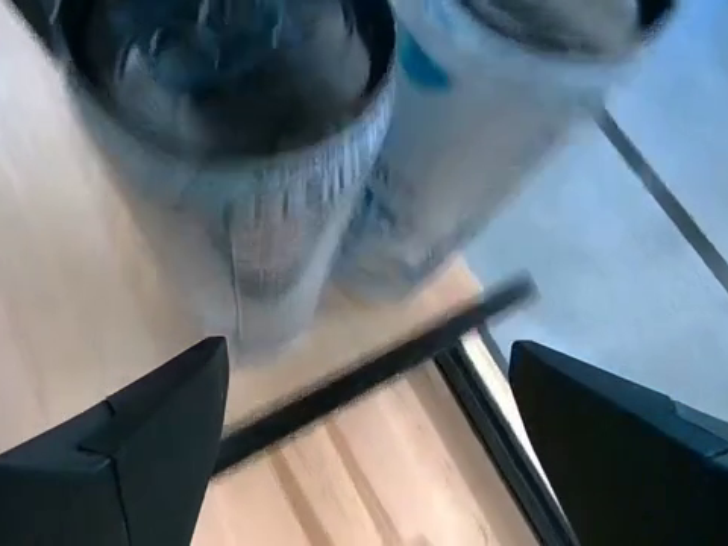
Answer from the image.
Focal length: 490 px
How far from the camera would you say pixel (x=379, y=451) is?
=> 35.0 cm
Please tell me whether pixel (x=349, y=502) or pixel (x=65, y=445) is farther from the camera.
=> pixel (x=349, y=502)
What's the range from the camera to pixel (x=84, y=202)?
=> 21.9 cm
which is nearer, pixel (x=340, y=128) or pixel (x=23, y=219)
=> pixel (x=340, y=128)
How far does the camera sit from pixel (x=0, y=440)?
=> 30.2 cm
